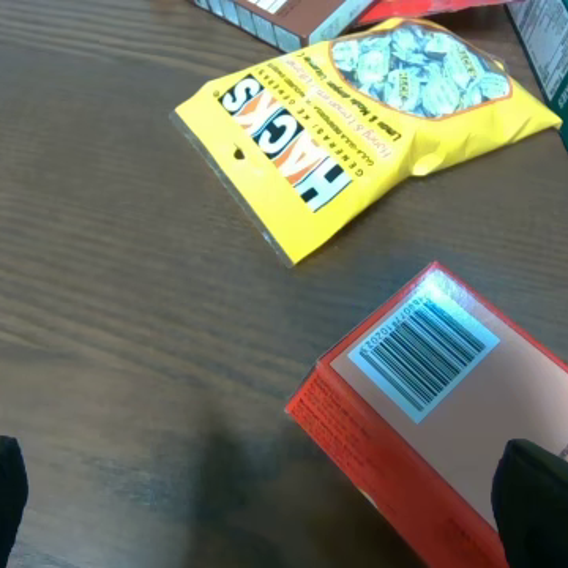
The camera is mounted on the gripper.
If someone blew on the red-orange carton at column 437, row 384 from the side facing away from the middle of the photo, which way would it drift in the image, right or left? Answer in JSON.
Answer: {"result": "left"}
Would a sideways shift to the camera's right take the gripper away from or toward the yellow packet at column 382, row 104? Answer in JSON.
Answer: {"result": "toward"}
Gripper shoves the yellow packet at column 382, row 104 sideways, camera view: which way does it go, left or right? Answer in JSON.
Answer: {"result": "right"}
